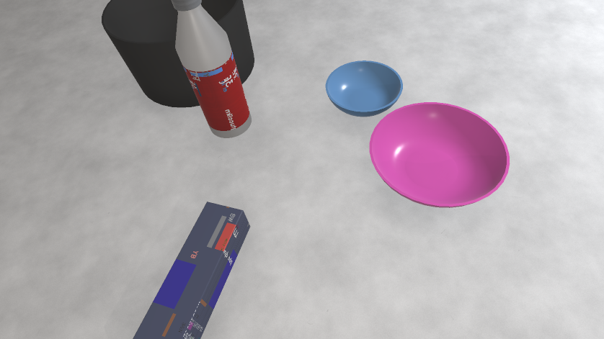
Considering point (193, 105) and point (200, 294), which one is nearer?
point (200, 294)

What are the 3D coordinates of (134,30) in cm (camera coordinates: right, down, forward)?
(-27.1, -22.6, 60.5)

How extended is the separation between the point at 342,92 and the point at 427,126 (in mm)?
137

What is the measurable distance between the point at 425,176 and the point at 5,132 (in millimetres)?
625

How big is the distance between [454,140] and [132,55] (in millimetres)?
441

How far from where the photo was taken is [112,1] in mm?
556

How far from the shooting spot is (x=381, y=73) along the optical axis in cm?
54.1

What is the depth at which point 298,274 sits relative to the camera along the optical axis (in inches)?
15.47

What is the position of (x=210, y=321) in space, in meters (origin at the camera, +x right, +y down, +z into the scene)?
(-0.092, 0.154, 0.373)

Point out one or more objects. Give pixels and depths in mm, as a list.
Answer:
- bottle [210, 67]: 428 mm
- bowl [364, 88]: 551 mm

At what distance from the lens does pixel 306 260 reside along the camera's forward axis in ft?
1.318

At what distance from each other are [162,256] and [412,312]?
0.278m

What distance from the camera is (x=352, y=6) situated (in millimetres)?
693

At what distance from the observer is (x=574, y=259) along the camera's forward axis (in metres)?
0.373

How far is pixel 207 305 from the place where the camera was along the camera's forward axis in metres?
0.364

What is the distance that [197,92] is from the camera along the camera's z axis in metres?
0.464
